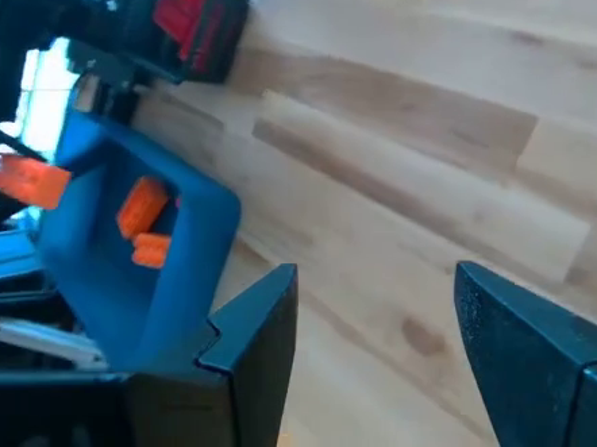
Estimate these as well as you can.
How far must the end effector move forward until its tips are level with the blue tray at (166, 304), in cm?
21.3 centimetres.
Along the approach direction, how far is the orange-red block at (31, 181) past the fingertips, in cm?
20.7 centimetres.
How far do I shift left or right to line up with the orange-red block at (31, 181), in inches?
Left 9.3 inches.
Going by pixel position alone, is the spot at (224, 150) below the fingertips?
No.
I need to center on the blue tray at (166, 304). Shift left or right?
Left.
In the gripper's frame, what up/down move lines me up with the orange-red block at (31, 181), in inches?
Down 1.6 inches.
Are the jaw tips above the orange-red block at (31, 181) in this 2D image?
No.
